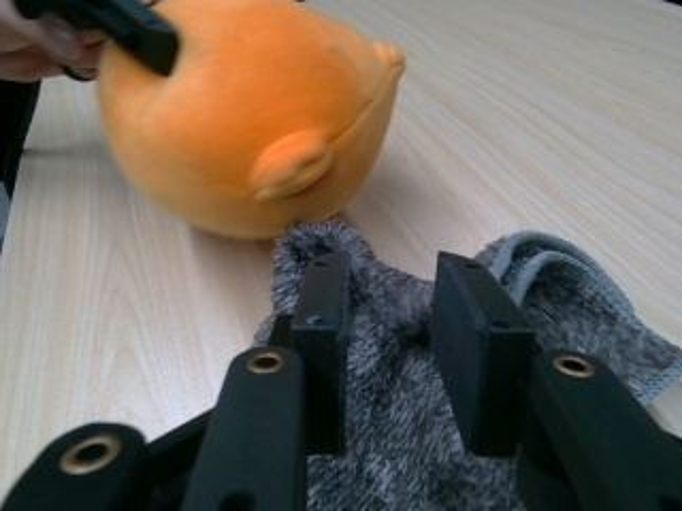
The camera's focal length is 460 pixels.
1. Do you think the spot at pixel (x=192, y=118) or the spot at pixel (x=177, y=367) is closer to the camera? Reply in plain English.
The spot at pixel (x=192, y=118), I think.
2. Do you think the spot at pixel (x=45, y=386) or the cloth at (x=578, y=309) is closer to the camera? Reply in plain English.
The cloth at (x=578, y=309), I think.
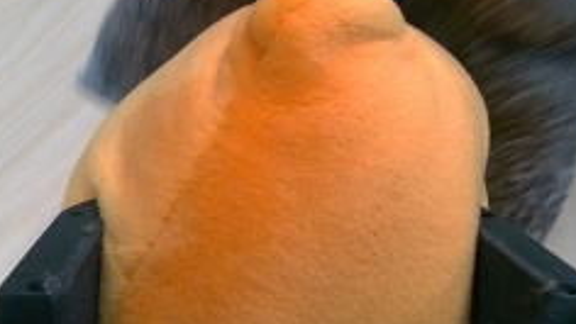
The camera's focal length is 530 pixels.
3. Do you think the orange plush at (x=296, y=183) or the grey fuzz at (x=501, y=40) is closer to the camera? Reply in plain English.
The orange plush, I think.
